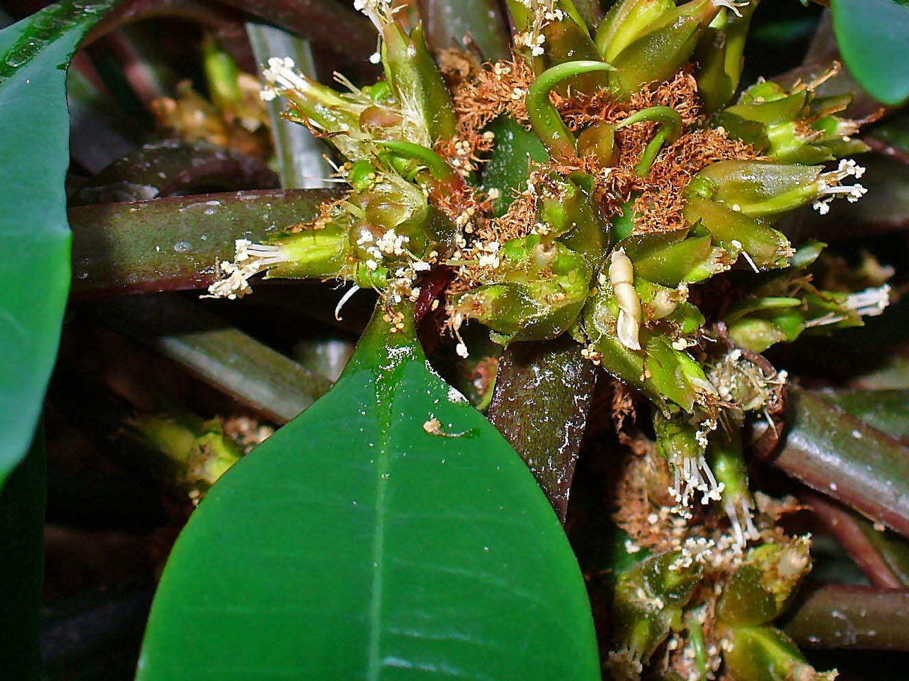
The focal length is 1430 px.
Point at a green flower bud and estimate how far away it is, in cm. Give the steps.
Location: (774, 186)
Endpoints: (685, 189), (861, 186)
Size in pixels = √((861 - 685)² + (189 - 186)²) = 176 px
Real size ≈ 2.2 cm
Depth = focal length · real size / size in pixels = 1430 · 2.2 / 176 = 17.9 cm
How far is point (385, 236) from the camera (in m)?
0.17
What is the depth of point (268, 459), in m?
0.15
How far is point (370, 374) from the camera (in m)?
0.17
